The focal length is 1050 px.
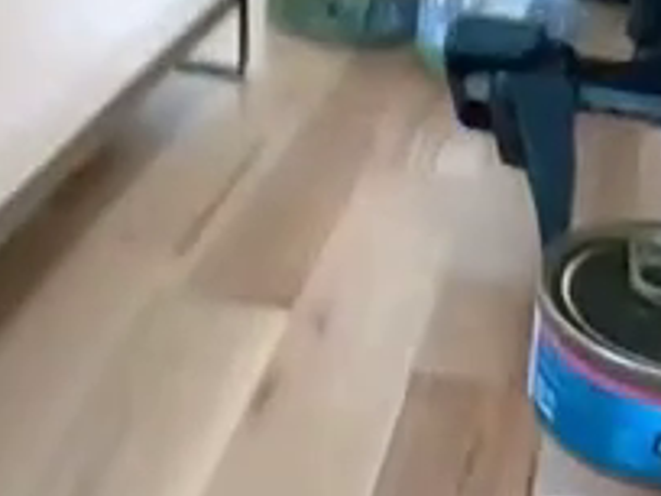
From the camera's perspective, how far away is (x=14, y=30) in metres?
0.436

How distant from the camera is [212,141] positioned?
18.09 inches

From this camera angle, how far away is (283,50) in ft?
1.803

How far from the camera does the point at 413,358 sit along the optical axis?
340 mm

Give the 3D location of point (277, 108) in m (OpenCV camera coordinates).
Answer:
(-0.020, -0.060, 0.490)

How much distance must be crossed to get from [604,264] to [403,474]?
0.279ft

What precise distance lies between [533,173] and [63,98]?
0.160m

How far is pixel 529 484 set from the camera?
289 mm

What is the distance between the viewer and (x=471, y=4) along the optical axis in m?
0.524

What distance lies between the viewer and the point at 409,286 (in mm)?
375

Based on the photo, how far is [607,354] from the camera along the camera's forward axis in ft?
0.897

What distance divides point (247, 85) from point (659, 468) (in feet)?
0.956

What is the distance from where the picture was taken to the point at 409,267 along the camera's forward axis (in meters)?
0.385

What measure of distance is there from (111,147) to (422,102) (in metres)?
0.143

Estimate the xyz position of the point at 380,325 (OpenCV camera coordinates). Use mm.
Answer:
(18, 26, 353)

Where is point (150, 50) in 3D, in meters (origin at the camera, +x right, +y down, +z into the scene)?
(-0.063, -0.073, 0.429)

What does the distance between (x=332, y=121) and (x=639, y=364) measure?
24.1cm

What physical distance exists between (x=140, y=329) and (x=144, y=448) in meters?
0.055
